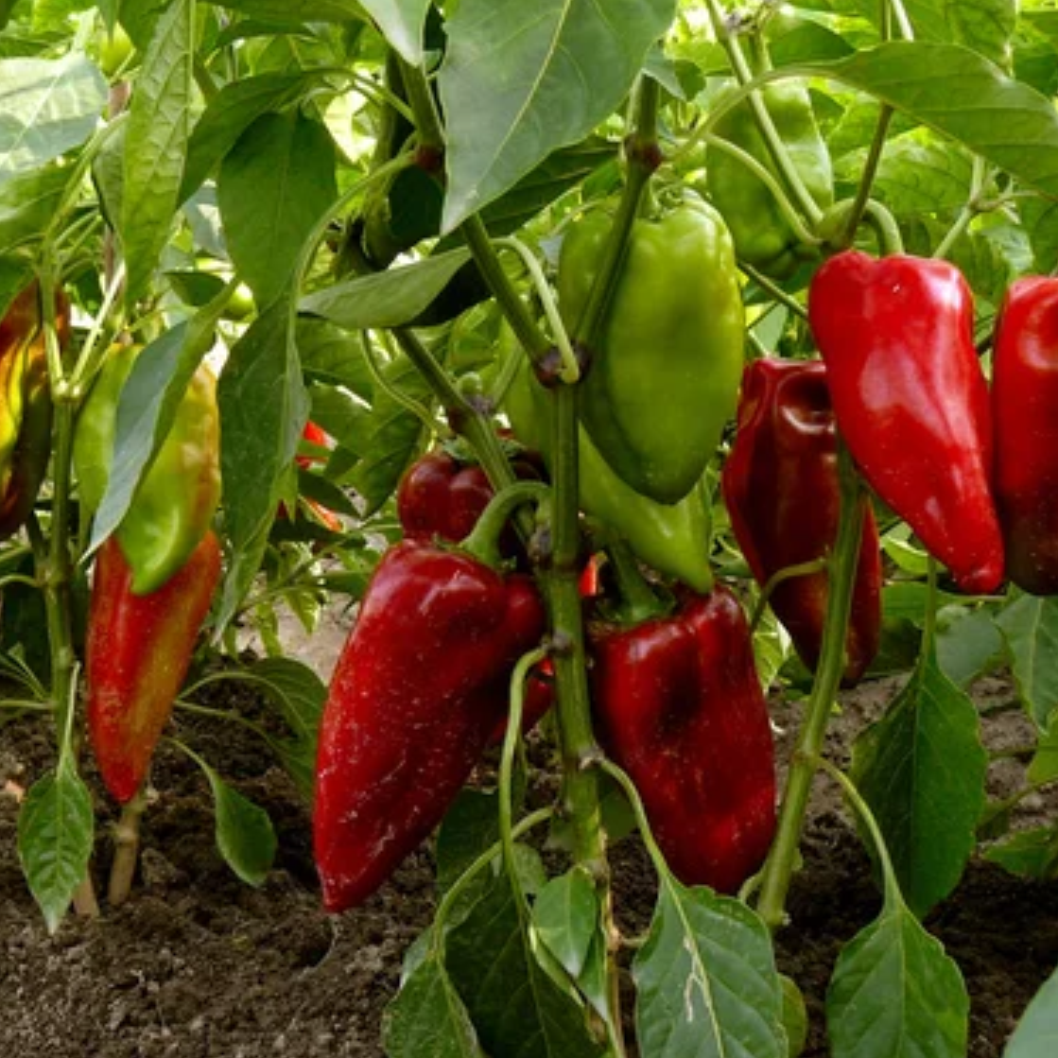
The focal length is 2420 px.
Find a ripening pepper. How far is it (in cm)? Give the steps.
Position in the image: (412, 704)
Edge pixels: (330, 909), (486, 523)
Size in the image = √((486 − 330)² + (909 − 523)²) = 416 px
Actual size ≈ 14.5 cm
Depth = focal length × actual size / size in the image = 2420 × 14.5 / 416 = 84.4 cm
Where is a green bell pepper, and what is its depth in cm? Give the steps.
Position in the image: (659, 344)
Edge pixels: (656, 219), (662, 500)
Size in the image = √((662 − 656)² + (500 − 219)²) = 281 px
Actual size ≈ 9.0 cm
Depth = focal length × actual size / size in the image = 2420 × 9.0 / 281 = 77.5 cm
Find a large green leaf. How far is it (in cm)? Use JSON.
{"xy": [546, 55], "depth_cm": 67.2}
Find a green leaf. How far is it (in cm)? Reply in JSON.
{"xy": [982, 117], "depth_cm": 71.9}
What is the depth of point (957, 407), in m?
0.774
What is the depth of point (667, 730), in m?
0.827
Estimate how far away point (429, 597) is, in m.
0.825
